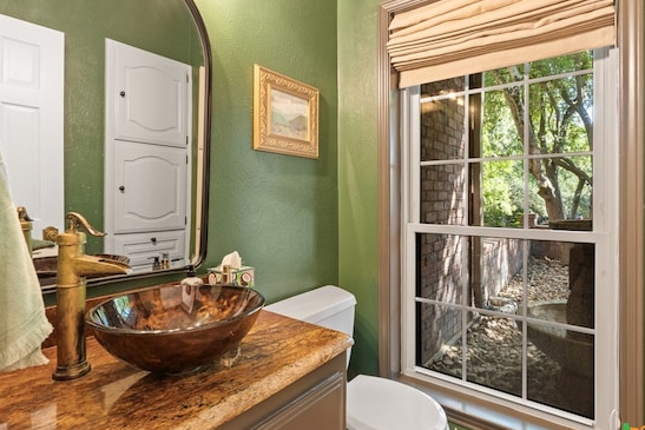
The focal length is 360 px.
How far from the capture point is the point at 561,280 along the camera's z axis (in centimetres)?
154

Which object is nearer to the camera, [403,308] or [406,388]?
[406,388]

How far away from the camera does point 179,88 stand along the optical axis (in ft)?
4.23

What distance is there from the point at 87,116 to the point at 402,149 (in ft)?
4.55

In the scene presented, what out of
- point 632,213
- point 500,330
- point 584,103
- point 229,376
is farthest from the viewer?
point 500,330

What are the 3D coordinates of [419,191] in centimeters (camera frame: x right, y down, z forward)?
(52, -13, 192)

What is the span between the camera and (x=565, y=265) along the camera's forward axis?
1.53 metres

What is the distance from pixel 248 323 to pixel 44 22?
0.95 meters

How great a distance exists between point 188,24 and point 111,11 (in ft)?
0.86

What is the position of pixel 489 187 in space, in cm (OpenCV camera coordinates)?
(81, -13, 171)

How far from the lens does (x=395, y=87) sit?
1.83 meters

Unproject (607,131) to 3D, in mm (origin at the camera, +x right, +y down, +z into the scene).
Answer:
(1144, -335, 1383)

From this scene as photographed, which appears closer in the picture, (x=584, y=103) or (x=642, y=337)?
(x=642, y=337)

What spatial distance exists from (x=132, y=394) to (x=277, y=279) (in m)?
0.99

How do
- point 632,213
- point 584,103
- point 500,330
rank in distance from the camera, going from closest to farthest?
1. point 632,213
2. point 584,103
3. point 500,330

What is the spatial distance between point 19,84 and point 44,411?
0.77 meters

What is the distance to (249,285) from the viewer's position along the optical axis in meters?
1.42

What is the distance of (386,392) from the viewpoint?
150 centimetres

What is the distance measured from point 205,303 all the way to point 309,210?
928 mm

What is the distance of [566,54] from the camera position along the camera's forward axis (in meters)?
1.37

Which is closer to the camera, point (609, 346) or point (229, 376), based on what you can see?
point (229, 376)

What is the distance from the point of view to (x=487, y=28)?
4.86 feet

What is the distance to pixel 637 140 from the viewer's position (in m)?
1.21
